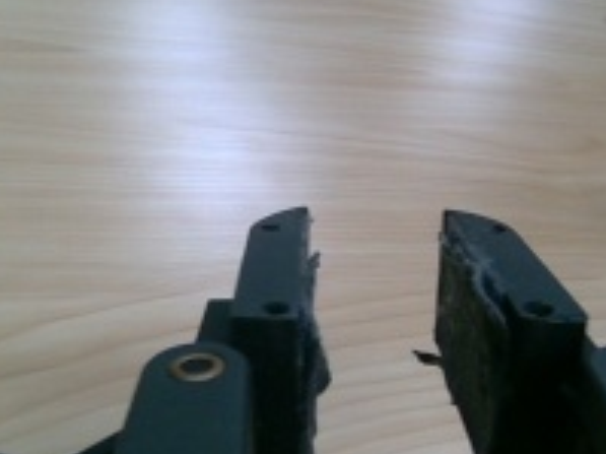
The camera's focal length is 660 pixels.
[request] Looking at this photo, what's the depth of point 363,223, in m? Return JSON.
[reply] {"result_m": 0.235}
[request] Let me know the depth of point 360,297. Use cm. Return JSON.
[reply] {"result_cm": 20.5}
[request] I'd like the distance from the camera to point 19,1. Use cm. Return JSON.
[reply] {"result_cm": 30.1}
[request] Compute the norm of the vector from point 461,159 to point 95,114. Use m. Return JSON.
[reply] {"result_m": 0.151}
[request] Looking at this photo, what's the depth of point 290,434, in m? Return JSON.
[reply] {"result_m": 0.080}
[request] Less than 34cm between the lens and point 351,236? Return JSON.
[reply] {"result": true}
